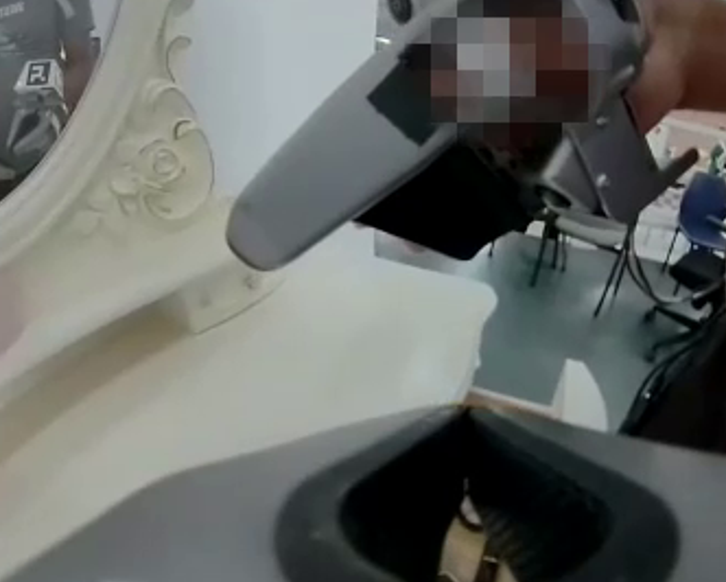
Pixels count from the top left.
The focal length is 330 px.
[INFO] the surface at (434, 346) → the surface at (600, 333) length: 159.0 cm
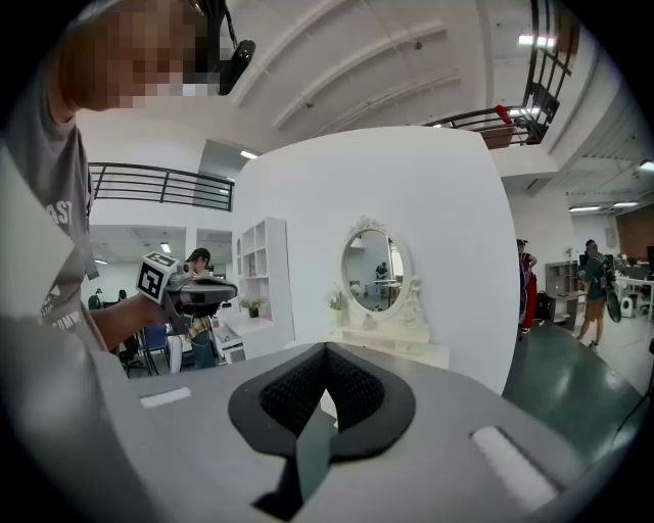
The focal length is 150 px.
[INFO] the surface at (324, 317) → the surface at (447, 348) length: 98.7 cm
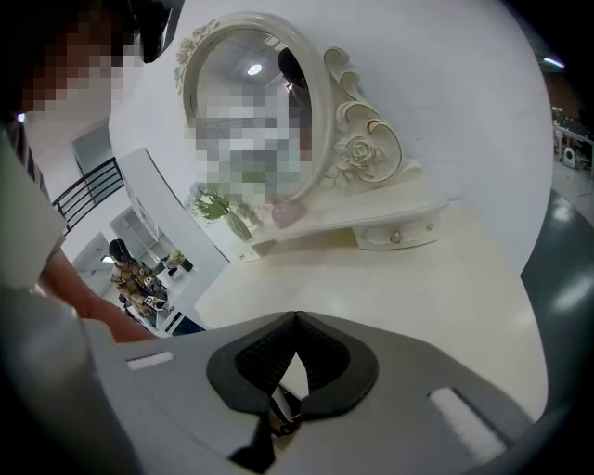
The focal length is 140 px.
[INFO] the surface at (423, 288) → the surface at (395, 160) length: 25.7 cm
